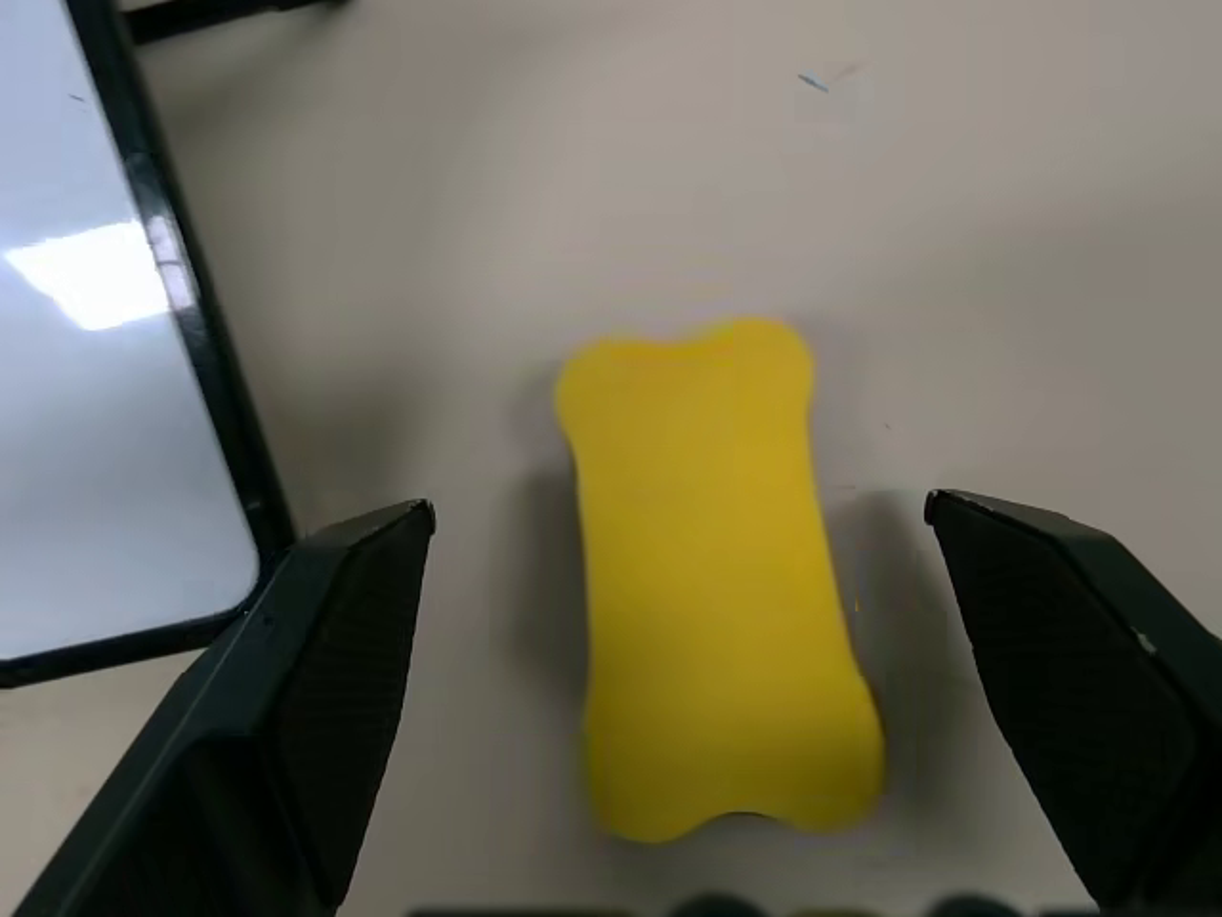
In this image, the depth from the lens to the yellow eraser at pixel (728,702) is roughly 9.1 cm.
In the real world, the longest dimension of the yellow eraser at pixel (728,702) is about 6.1 cm.
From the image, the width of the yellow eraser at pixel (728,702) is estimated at 3.1 cm.
